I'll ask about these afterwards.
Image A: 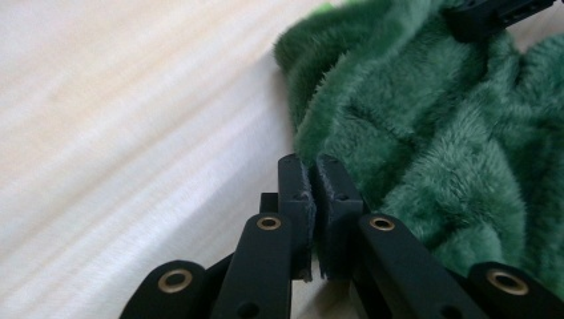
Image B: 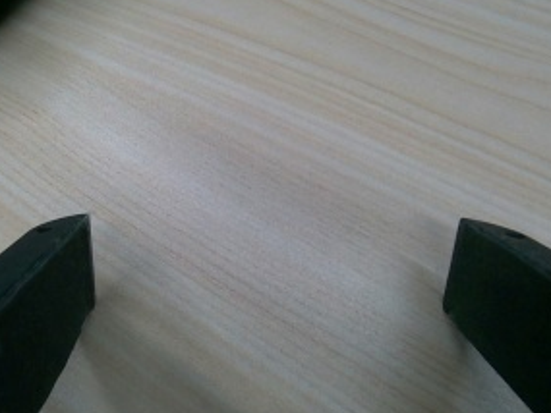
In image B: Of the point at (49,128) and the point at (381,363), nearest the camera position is the point at (381,363).
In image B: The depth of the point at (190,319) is 98 millimetres.
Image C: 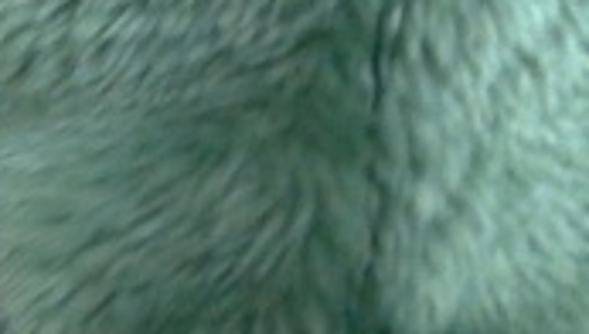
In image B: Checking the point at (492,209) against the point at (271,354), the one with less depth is the point at (271,354).
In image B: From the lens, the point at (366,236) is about 113 millimetres away.
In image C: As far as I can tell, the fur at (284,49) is 69 millimetres from the camera.
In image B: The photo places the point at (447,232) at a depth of 116 millimetres.
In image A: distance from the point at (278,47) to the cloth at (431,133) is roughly 82 millimetres
